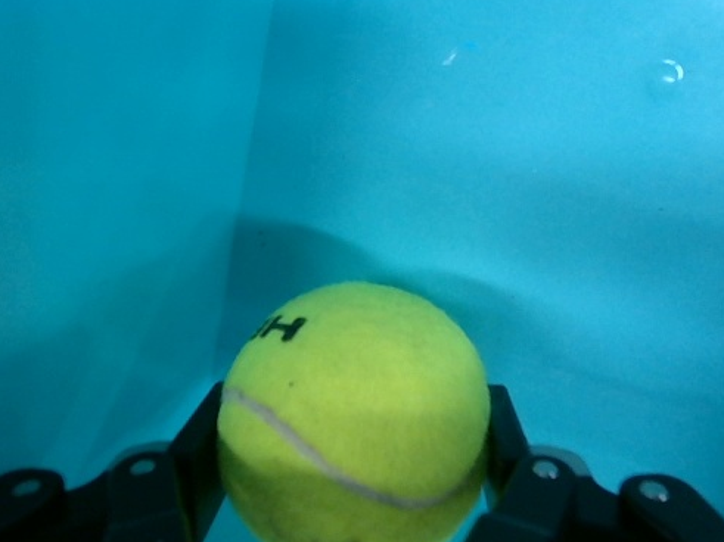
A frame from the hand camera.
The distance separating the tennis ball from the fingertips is 0.054 metres.
